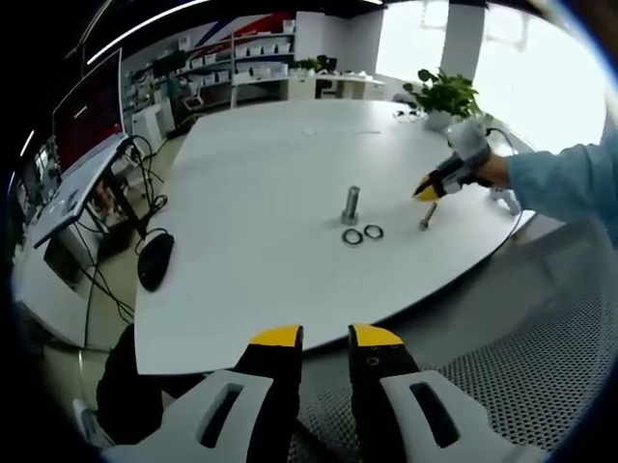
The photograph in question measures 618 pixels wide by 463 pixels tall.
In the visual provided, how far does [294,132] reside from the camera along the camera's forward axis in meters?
0.64

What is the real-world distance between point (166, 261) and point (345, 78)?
3.68m

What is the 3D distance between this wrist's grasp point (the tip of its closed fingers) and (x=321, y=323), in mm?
136

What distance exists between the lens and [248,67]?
3.63 metres

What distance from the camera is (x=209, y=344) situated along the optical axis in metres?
0.21

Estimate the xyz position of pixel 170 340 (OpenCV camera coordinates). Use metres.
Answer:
(-0.213, 0.151, 0.200)

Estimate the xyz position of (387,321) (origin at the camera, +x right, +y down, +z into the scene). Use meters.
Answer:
(0.090, 0.118, 0.248)

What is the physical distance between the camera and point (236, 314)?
24.2cm

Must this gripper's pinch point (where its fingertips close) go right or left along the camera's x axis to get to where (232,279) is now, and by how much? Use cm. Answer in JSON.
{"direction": "left", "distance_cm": 12.9}

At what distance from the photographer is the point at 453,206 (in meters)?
0.42

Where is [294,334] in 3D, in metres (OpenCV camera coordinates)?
(-0.014, 0.051, 0.095)

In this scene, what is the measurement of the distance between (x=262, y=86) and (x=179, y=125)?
221.2 centimetres

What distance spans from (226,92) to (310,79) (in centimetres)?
285.2

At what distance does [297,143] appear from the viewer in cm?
57.9

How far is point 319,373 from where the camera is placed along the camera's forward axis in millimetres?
201

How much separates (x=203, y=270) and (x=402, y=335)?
30.9 cm

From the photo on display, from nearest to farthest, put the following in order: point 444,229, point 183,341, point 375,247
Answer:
point 183,341, point 375,247, point 444,229

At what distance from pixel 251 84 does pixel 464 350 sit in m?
5.60

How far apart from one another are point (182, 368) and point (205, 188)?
0.39 meters

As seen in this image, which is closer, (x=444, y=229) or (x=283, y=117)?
(x=444, y=229)

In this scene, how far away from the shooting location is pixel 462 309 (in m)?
0.26

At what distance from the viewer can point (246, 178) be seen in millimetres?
444

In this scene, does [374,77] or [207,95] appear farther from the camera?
[207,95]

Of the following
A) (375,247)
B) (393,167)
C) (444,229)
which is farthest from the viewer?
(393,167)

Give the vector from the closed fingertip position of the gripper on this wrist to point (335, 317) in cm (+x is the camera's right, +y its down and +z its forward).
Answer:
(2.1, 5.8, 12.6)

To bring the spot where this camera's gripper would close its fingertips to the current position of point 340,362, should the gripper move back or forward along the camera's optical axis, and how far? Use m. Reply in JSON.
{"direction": "forward", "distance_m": 0.089}

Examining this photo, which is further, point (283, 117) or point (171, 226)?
point (283, 117)
